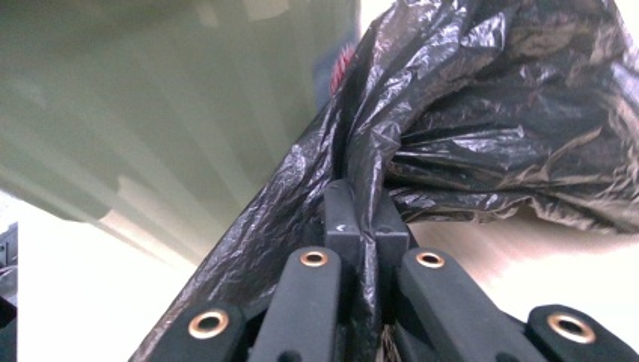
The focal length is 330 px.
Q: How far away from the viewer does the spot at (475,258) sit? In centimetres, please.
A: about 19.8 centimetres
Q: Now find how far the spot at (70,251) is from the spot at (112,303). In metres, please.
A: about 0.074 metres
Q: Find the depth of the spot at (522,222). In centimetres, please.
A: about 20.6 centimetres
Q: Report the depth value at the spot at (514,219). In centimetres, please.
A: about 20.9 centimetres
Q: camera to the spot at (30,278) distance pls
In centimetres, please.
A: about 25.1 centimetres
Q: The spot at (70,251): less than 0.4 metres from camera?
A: yes
